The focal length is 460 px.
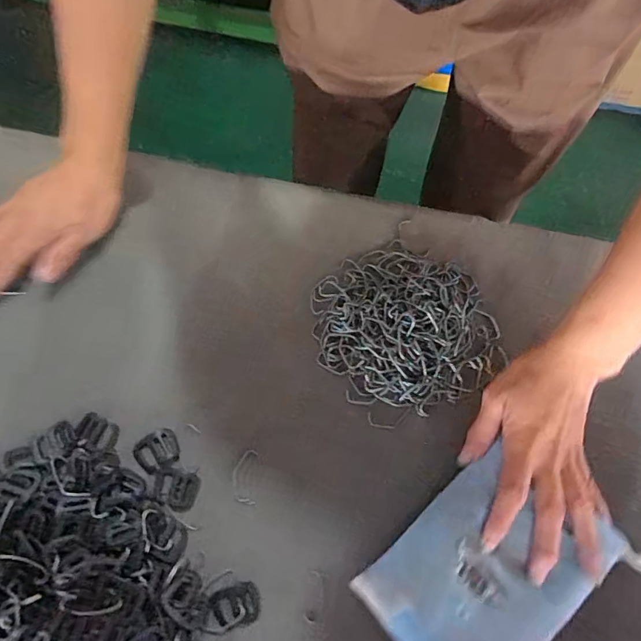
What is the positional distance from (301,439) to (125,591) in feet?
0.515

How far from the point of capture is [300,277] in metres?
0.407

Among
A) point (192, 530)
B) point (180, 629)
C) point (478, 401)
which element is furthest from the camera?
point (478, 401)

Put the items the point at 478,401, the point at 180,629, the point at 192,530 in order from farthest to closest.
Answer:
the point at 478,401
the point at 192,530
the point at 180,629

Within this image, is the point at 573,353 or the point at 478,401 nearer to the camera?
the point at 573,353

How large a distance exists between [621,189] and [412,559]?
4.319 ft

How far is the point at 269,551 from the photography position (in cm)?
33.4

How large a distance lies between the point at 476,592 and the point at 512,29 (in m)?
0.478

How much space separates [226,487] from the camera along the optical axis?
1.142ft

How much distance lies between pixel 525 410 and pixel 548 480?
0.050 metres

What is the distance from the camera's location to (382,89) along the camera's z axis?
52.4cm

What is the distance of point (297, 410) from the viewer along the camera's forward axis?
1.217 ft

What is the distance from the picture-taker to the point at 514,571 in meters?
0.307

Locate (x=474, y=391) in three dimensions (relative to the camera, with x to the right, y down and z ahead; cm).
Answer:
(12.7, 5.8, 37.4)

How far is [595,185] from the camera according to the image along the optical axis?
128.6 cm

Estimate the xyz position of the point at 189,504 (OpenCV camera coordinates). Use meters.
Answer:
(-0.099, 0.139, 0.342)

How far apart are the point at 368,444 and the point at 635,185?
1279 millimetres

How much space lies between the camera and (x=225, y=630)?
1.032 ft

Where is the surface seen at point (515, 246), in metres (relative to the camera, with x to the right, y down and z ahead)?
(0.183, -0.069, 0.429)

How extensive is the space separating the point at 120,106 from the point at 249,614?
0.400 meters

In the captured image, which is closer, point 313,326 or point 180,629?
point 180,629

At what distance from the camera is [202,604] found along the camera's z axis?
1.048ft
